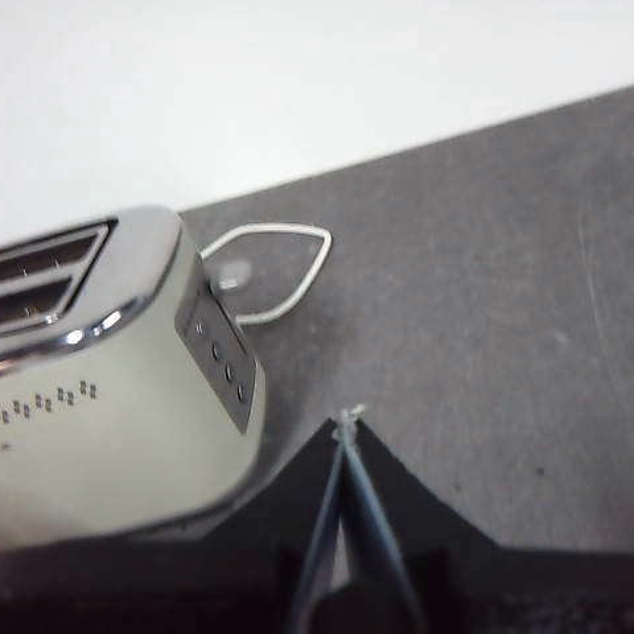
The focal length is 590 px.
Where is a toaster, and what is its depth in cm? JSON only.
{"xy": [95, 386], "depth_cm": 32.5}
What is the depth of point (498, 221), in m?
0.600
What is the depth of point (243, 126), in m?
0.771
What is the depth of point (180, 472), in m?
0.378
